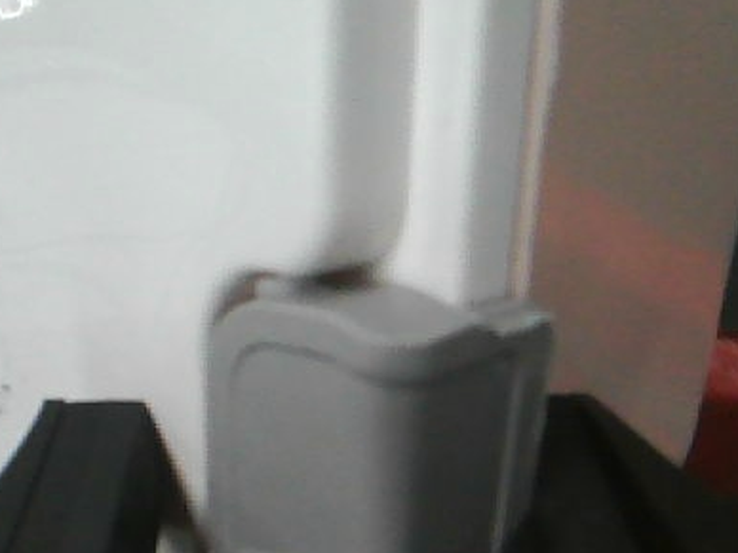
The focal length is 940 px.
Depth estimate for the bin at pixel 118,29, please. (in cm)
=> 9 centimeters.
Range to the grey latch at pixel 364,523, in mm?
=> Approximately 84 millimeters.
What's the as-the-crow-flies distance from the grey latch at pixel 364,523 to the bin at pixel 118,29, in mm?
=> I get 52 millimeters.
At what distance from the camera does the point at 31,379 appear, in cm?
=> Roughly 13 centimeters from the viewpoint.
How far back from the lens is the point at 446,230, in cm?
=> 8 centimeters from the camera.
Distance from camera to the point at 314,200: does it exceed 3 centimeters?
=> yes
